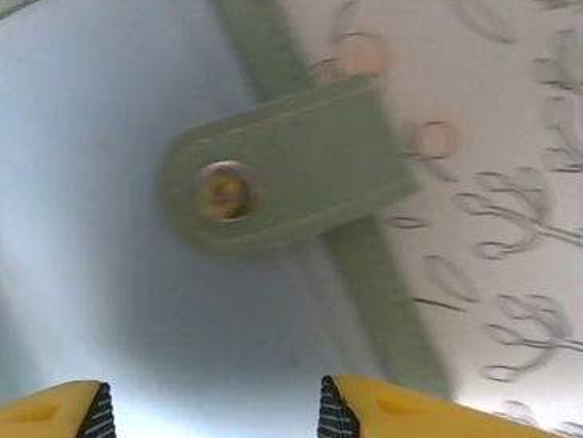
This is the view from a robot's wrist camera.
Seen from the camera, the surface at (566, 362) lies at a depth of 12.3cm.
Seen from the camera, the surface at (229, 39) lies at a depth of 11.3cm.
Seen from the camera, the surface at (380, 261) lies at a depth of 12.0cm.
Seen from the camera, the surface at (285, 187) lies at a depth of 10.8cm.
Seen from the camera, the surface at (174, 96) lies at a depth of 11.3cm.
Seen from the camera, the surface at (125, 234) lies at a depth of 11.6cm.
